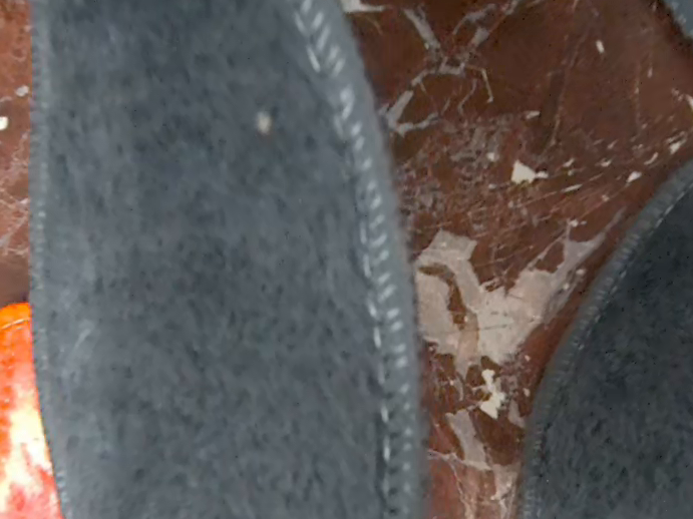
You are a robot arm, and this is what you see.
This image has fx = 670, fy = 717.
### Estimate the camera's range to the point at (390, 41). Use a full sentence.
Relative to the camera, the point at (390, 41) sits at a depth of 20.8 cm.

### What's the depth of the point at (579, 87) in this frame? Use a full sentence.
Relative to the camera, the point at (579, 87) sits at a depth of 19.3 cm.

### Find the depth of the point at (455, 363). Use a full sentence.
The distance between the camera and the point at (455, 363) comes out to 19.1 cm.

### Estimate the camera's range to the point at (442, 145). Use a full sentence.
From the viewpoint of this photo, the point at (442, 145) is 20.0 cm away.

### How far is the point at (489, 468) from the point at (455, 363)? Use a full sentence.
A straight line from the point at (489, 468) to the point at (455, 363) would be 2.9 cm long.

### Report the depth value at the point at (489, 468). Use a full sentence.
The point at (489, 468) sits 18.4 cm from the camera.

### What's the camera depth reading for the point at (485, 181)? Use a full sentence.
From the lens, the point at (485, 181) is about 19.6 cm away.

